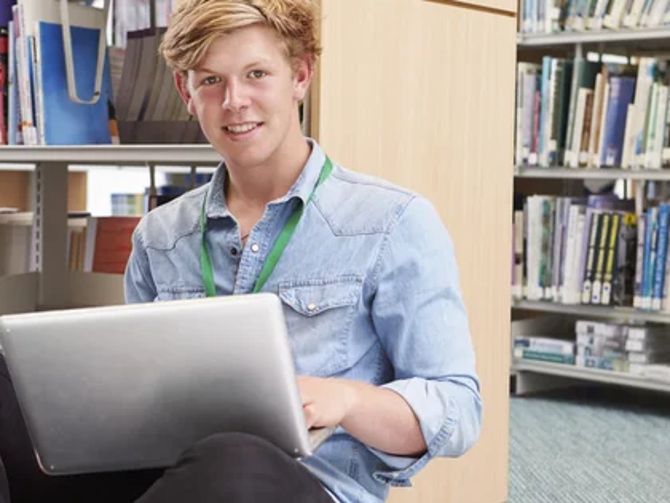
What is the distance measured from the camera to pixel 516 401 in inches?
146

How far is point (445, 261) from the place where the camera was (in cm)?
134

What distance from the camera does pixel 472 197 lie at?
2348 mm

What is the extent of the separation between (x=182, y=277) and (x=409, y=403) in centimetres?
38

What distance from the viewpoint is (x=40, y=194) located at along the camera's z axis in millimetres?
2904

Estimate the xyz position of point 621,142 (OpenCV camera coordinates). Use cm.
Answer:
(86, -33, 357)

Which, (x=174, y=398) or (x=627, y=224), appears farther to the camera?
(x=627, y=224)

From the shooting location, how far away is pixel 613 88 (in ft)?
11.6

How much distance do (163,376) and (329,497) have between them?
215mm

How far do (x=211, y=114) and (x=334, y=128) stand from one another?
0.70 m

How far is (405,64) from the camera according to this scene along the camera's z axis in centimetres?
220

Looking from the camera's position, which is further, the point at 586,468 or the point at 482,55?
the point at 586,468

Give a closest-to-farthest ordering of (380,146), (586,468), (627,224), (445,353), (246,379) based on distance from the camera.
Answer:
1. (246,379)
2. (445,353)
3. (380,146)
4. (586,468)
5. (627,224)

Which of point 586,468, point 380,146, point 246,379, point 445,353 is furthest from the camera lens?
point 586,468

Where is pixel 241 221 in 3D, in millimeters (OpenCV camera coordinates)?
(-115, -37, 1448)

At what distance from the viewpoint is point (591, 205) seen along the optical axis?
3.66 meters

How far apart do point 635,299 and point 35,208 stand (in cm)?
178

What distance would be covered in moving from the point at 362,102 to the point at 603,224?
168cm

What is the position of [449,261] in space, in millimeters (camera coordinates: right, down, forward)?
(130, 11, 1346)

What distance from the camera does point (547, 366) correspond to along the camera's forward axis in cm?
372

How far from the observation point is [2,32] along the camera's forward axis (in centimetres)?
256

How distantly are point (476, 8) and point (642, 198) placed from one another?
1601 mm

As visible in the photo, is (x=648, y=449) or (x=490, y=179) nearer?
(x=490, y=179)
